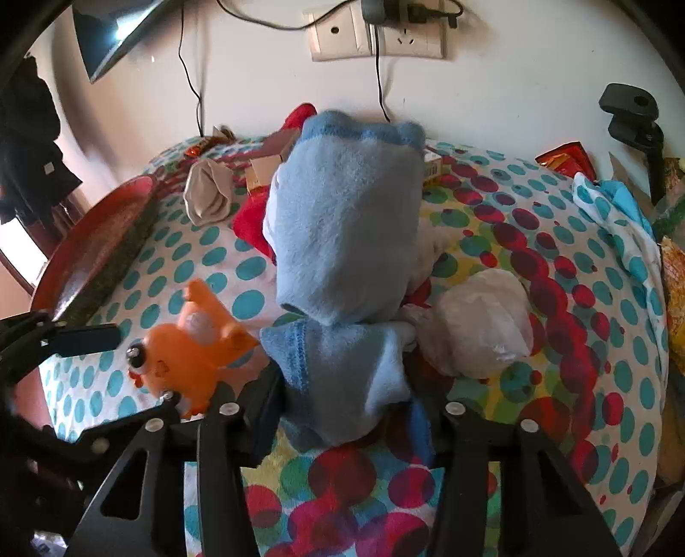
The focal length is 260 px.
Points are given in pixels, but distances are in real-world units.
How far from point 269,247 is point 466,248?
0.476ft

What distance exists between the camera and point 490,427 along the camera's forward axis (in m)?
0.07

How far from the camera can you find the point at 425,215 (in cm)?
20.0

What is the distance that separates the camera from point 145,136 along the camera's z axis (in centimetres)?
46.8

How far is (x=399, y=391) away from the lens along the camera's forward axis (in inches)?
3.44

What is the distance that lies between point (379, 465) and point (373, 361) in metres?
0.06

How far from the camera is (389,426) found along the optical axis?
115 millimetres

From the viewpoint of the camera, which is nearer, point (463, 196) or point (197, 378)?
point (197, 378)

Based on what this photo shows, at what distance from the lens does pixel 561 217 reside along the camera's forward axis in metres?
0.18

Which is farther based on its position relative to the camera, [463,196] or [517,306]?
[463,196]

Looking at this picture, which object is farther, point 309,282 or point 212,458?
point 309,282

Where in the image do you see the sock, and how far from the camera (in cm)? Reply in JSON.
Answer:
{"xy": [343, 240], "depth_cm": 8.6}

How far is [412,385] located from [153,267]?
26.0 centimetres

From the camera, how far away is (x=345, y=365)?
0.09 meters

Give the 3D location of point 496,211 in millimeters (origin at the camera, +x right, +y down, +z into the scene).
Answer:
(134, -69, 193)

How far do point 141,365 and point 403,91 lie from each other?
0.37 meters

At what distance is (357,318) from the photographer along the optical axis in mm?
97

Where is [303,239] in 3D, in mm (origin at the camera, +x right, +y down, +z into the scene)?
(-13, -17, 89)
